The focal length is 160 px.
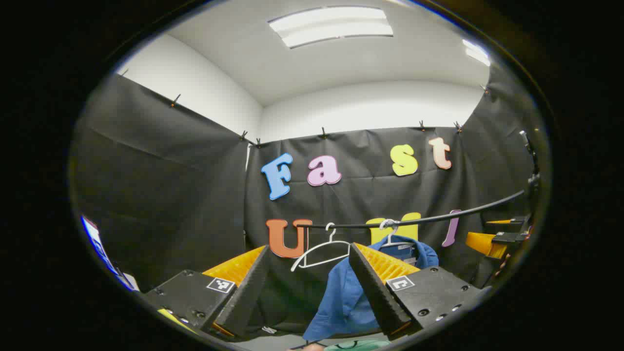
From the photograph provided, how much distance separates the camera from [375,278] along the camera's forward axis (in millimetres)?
81

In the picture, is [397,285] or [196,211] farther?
[196,211]

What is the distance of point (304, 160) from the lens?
101.5 centimetres

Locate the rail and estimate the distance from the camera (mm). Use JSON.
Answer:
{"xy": [419, 221], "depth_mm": 324}

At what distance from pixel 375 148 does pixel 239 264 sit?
100.4 cm

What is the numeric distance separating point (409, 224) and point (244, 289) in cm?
41.5

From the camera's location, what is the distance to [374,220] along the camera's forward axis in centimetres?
78.4

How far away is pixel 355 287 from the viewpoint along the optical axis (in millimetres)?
295

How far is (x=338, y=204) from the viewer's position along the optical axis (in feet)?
2.853

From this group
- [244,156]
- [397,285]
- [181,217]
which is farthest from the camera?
[244,156]

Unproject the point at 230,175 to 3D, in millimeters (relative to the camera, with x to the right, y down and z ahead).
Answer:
(-523, -27, 916)

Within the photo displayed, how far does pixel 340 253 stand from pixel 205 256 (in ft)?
2.448

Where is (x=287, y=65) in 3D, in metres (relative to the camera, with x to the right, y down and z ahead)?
(-0.303, -1.631, 1.440)

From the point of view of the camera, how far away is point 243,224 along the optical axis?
92.3 centimetres

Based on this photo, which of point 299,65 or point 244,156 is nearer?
point 244,156

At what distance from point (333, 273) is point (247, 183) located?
88.4 cm

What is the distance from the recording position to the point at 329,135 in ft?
3.395

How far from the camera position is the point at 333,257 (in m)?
0.768

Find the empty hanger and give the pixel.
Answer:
(321,254)
